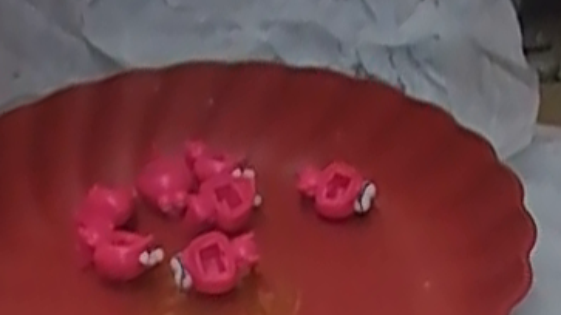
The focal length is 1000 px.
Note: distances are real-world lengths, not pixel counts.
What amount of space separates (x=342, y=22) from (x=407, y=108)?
0.07 m

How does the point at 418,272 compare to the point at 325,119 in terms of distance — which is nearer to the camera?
the point at 418,272

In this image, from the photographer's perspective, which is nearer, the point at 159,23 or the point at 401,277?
the point at 401,277

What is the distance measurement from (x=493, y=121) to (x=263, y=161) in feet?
0.37

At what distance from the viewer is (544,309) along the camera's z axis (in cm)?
40.0

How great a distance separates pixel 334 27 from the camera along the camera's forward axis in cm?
51.4

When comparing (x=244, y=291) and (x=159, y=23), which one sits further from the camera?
(x=159, y=23)

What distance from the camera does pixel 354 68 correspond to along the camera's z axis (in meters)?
0.51

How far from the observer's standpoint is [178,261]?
1.344ft

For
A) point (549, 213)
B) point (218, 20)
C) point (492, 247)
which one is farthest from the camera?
point (218, 20)

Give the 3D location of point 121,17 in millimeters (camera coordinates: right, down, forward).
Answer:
(-81, -71, 514)

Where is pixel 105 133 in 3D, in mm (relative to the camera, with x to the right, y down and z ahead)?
(-83, -11, 478)

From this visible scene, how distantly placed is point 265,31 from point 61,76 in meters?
0.10

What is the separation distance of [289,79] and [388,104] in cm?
5.5

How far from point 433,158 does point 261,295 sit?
10.2cm

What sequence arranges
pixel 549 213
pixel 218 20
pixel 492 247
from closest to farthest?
pixel 492 247 → pixel 549 213 → pixel 218 20

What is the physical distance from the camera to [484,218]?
16.08 inches

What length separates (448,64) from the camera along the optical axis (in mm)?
512

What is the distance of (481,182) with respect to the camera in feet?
1.39

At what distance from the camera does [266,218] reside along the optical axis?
45.6 centimetres

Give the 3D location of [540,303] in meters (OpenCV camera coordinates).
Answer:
(0.105, 0.059, 0.403)

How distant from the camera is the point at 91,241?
0.42 m

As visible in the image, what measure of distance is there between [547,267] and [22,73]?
275 mm
